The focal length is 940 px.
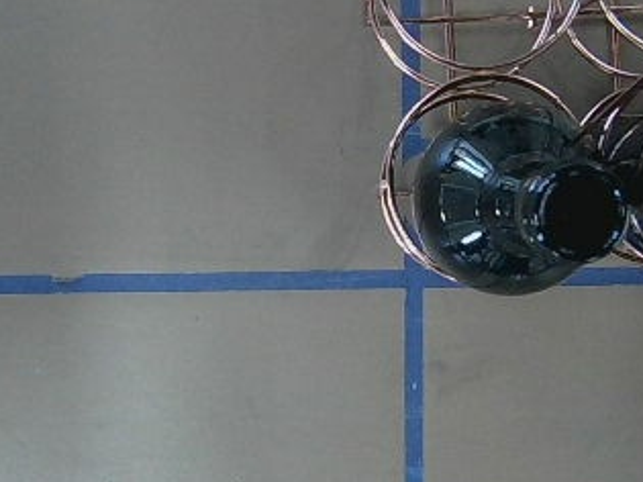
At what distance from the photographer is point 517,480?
50.0cm

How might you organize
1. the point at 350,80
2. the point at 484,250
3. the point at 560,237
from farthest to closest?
the point at 350,80
the point at 484,250
the point at 560,237

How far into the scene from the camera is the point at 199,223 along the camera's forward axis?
502 mm

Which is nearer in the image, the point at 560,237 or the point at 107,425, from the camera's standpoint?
the point at 560,237

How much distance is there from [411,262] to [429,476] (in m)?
0.116

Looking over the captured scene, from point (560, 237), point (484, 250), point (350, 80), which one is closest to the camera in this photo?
point (560, 237)

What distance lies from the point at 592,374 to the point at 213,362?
0.666 ft

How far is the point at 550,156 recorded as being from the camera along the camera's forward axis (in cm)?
29.6

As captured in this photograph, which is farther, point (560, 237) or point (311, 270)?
point (311, 270)

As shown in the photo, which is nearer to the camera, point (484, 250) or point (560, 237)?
point (560, 237)

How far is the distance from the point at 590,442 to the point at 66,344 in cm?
28.4

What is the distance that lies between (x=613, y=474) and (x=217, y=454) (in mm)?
214

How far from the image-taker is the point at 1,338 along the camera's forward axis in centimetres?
50.8

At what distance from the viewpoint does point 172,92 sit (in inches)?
19.69

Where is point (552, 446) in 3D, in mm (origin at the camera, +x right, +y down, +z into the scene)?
(124, 111, 498)

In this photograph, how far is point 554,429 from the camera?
0.498m

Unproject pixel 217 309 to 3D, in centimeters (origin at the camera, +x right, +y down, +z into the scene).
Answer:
(-5.5, 3.6, 50.3)

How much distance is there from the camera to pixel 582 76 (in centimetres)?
49.2

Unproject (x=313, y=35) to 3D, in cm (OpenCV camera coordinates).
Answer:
(-0.4, -10.7, 49.6)

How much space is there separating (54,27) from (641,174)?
1.023 ft

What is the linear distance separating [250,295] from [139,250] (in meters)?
0.062

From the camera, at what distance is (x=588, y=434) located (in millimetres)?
497

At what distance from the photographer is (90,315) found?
1.659 ft
